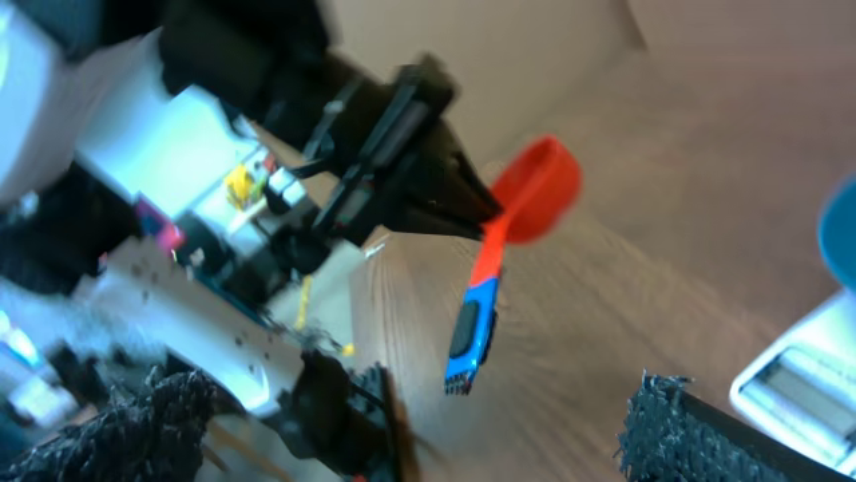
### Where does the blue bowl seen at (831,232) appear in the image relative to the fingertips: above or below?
The blue bowl seen at (831,232) appears above the fingertips in the image.

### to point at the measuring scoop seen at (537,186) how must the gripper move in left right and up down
Depth aside, aligning with the measuring scoop seen at (537,186) needs a move of 2.1 inches to the right and 0.3 inches up.

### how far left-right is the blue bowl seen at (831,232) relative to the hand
The lateral move that lines the hand up with the blue bowl seen at (831,232) is 10.1 inches to the right.

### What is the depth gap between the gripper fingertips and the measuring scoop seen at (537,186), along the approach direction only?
The along-axis distance from the fingertips to the measuring scoop seen at (537,186) works out to 5.1 inches.

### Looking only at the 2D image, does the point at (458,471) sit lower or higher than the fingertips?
The point at (458,471) is lower in the 2D image.

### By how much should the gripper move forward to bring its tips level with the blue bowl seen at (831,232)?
In the gripper's forward direction, the gap from the tips to the blue bowl seen at (831,232) measures 7.1 inches.

